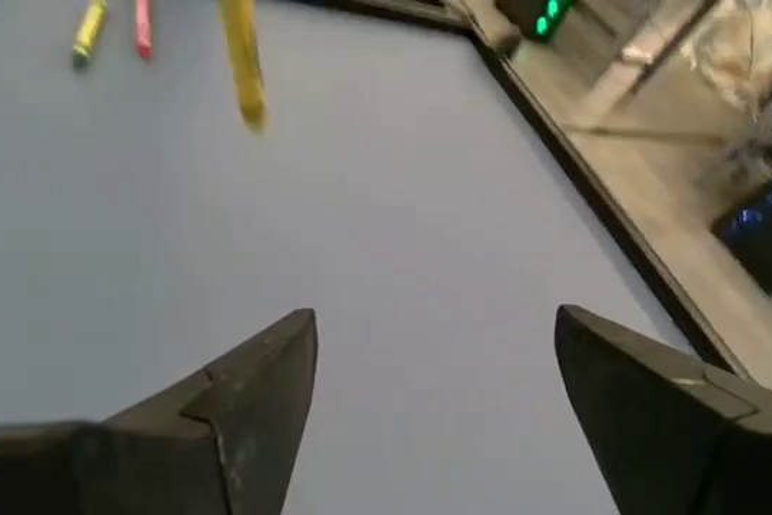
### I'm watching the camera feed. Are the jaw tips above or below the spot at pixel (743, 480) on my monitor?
above

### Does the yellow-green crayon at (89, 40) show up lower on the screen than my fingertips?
no

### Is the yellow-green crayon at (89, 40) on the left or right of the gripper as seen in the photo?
left

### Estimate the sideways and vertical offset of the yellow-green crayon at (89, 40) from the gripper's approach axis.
23.4 cm to the left and 8.4 cm up

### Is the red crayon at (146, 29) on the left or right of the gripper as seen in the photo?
left

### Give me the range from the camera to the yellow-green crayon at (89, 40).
33.9 cm

